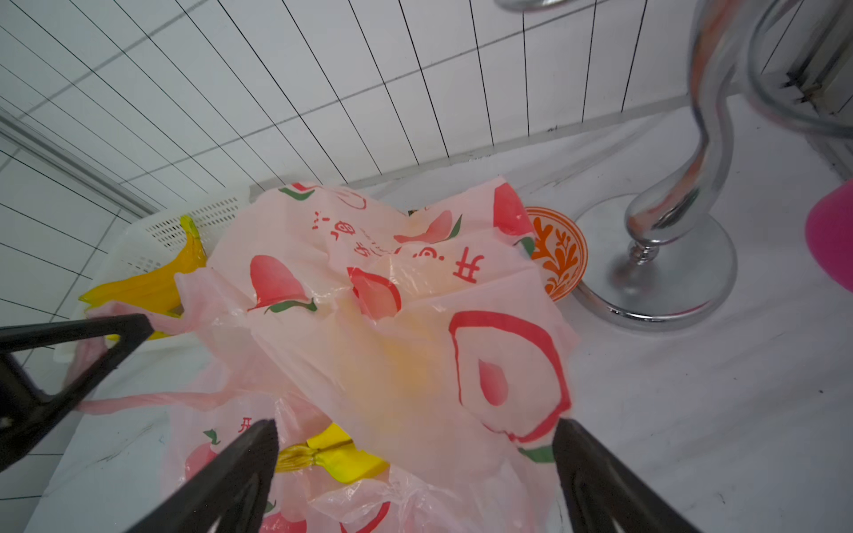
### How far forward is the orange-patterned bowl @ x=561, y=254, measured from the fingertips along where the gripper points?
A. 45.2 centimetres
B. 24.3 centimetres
B. 24.3 centimetres

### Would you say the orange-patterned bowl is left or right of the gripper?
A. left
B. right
B. right

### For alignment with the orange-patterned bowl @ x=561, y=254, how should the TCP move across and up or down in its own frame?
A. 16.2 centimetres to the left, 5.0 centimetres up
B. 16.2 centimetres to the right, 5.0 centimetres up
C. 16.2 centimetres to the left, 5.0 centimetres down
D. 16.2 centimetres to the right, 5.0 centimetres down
D. 16.2 centimetres to the right, 5.0 centimetres down

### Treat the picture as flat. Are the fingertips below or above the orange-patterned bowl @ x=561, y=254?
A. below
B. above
A. below

